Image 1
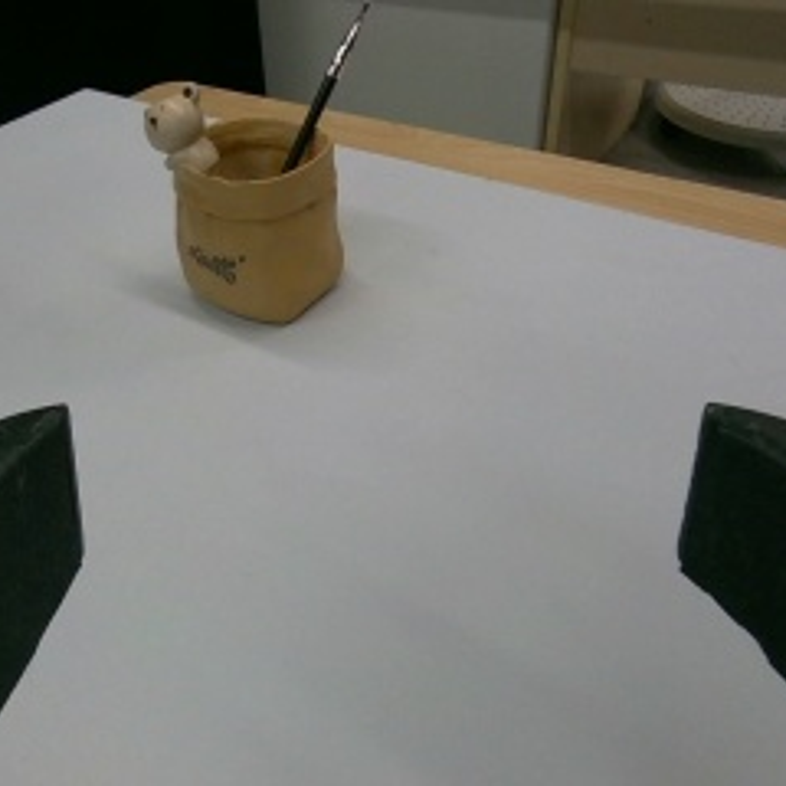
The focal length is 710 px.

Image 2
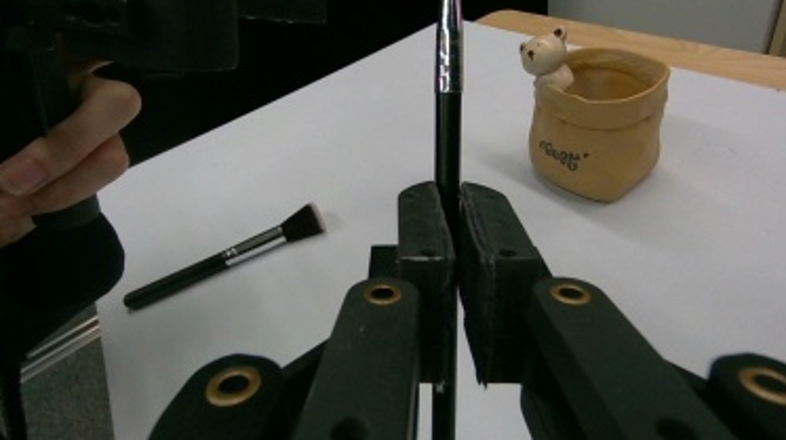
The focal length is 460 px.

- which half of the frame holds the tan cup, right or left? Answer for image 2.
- right
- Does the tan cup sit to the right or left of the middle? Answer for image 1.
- left
